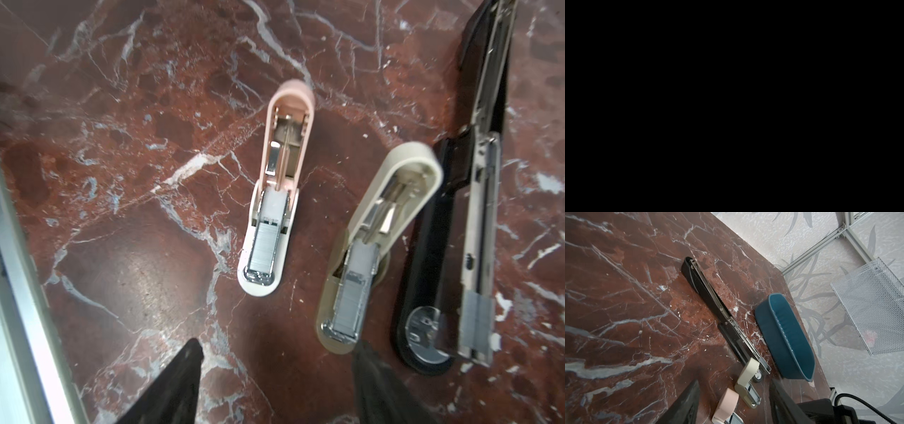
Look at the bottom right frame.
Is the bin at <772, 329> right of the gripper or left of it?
right
